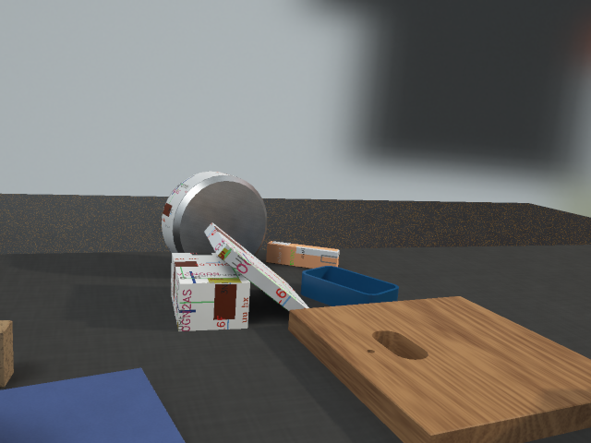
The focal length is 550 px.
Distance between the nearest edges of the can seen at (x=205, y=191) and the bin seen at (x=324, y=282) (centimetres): 5.6
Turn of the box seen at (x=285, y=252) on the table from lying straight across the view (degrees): 14
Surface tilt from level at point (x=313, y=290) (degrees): 90
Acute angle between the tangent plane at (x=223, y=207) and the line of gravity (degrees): 0
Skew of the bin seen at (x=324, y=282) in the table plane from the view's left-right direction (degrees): 43
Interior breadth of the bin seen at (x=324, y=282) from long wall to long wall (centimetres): 3.5
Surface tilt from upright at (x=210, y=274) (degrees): 90
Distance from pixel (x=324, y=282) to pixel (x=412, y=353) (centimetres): 10.8
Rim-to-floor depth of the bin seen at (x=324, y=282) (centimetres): 1.5
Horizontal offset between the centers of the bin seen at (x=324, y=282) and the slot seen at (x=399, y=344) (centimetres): 11.2
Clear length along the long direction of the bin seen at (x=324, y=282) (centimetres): 6.7
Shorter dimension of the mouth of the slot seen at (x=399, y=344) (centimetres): 2.0
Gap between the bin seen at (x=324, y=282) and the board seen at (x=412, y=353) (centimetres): 0.5
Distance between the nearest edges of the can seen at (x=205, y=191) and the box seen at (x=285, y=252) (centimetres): 2.1
